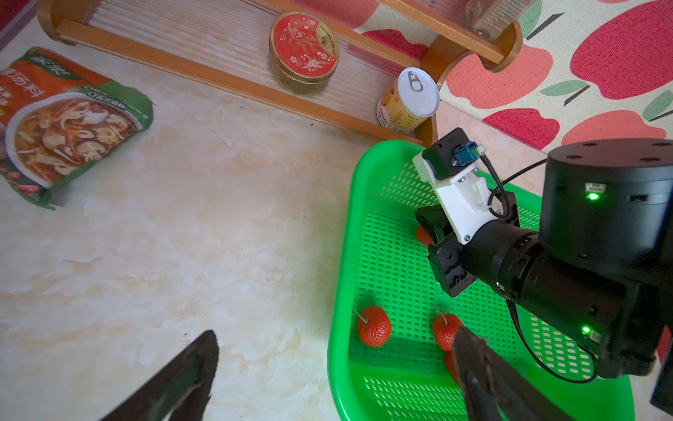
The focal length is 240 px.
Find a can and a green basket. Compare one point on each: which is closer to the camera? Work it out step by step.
Can: at (410, 102), depth ≈ 33.7 cm
Green basket: at (391, 382), depth ≈ 26.1 cm
Compare the depths: 26.1 < 33.7
Closer: green basket
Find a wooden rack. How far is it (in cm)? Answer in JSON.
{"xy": [183, 37], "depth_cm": 31.9}
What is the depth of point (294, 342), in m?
0.258
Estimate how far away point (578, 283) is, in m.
0.139
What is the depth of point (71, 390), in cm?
19.3
